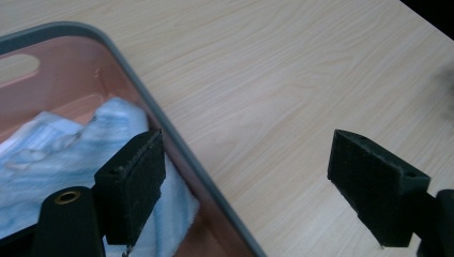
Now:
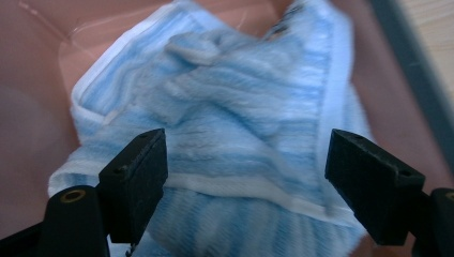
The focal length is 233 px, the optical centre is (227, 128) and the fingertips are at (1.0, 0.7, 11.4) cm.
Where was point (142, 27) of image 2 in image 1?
[6, 145]
